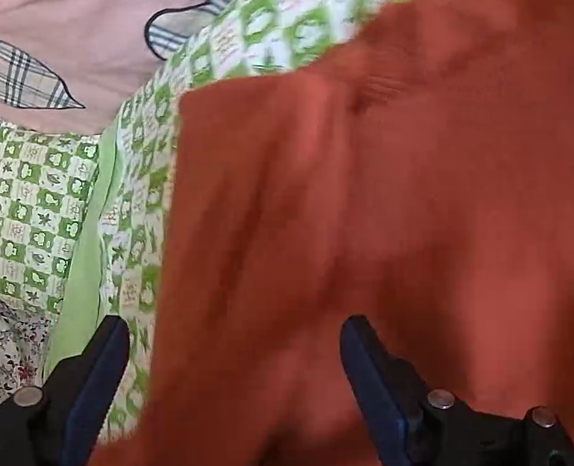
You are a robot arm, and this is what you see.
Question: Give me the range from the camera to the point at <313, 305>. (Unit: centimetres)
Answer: roughly 16.0 centimetres

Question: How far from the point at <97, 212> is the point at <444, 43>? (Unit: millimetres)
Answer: roughly 558 millimetres

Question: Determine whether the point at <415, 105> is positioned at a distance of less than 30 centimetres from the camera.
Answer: yep

